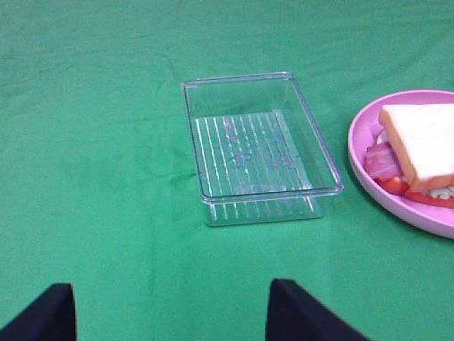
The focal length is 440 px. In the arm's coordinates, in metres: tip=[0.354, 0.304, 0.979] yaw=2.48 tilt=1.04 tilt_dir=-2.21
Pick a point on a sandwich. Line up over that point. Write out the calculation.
Sandwich: at (423, 153)
Going straight down, the gripper lands: below the image
Gap right in the image ~ 0.241 m
Gap up in the image ~ 0.249 m
Image right, in the arm's axes = (cos(yaw), sin(yaw)) = (cos(2.48), sin(2.48)) = (-0.789, 0.614)
Image up, in the arm's axes = (-sin(yaw), cos(yaw)) = (-0.614, -0.789)
Move = gap right * image right + gap up * image up = 0.241 * (-0.789, 0.614) + 0.249 * (-0.614, -0.789) = (-0.343, -0.048) m
Goal = tip + move = (0.354, 0.304) + (-0.343, -0.048) = (0.011, 0.256) m
Length of the move = sqrt((-0.343)**2 + (-0.048)**2) = 0.346 m
Lined up to begin with (within 0.02 m)? 0.346 >= 0.02, so no
